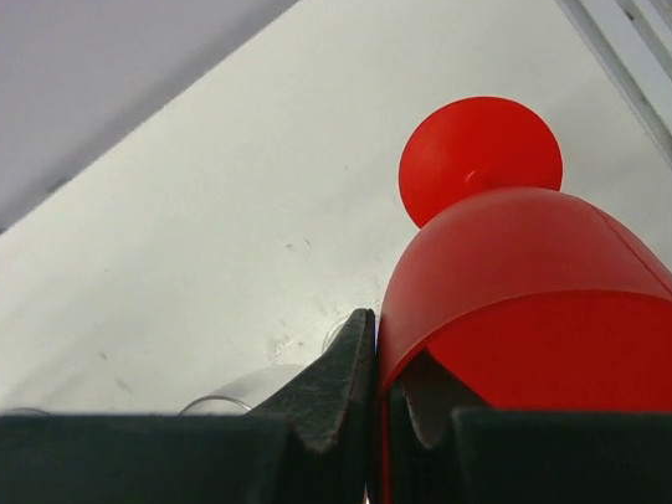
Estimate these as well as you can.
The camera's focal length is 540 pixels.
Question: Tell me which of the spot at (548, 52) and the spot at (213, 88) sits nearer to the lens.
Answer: In this photo, of the spot at (548, 52) and the spot at (213, 88), the one closer to the camera is the spot at (548, 52).

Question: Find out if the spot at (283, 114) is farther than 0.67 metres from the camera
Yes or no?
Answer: No

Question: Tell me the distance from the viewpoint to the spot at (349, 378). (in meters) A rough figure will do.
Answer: Looking through the camera, the spot at (349, 378) is about 0.09 metres away.

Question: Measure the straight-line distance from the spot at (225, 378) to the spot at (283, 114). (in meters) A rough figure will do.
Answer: The distance from the spot at (225, 378) to the spot at (283, 114) is 0.23 metres.

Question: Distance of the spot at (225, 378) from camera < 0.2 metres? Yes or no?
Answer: No

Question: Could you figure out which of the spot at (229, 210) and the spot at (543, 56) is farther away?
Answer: Of the spot at (229, 210) and the spot at (543, 56), the one sitting further away is the spot at (229, 210).

